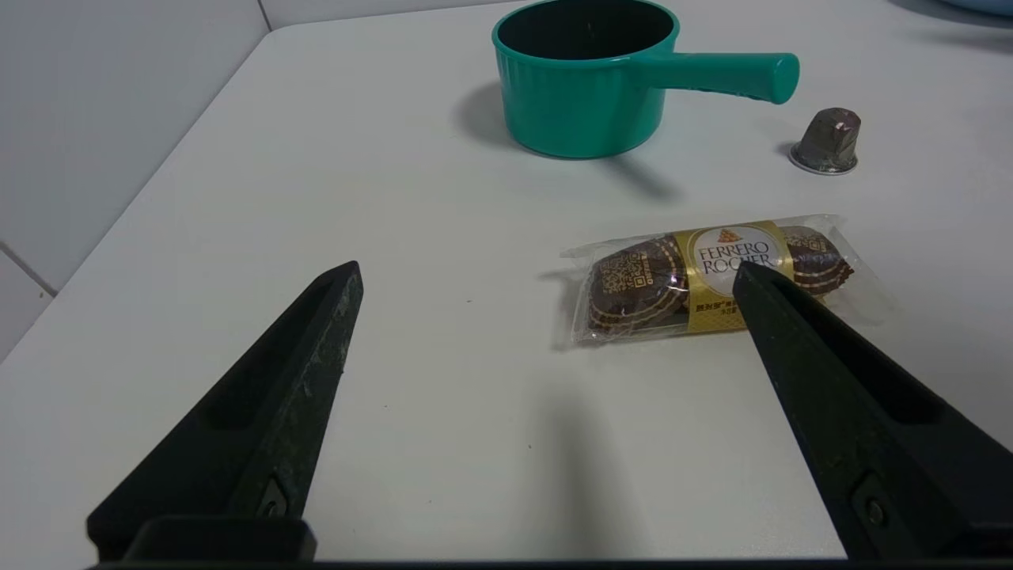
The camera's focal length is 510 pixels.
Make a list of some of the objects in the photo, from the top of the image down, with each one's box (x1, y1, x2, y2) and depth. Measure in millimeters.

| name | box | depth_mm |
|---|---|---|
| green saucepan | [492, 0, 799, 158] | 277 |
| ferrero rocher chocolate pack | [564, 215, 880, 342] | 204 |

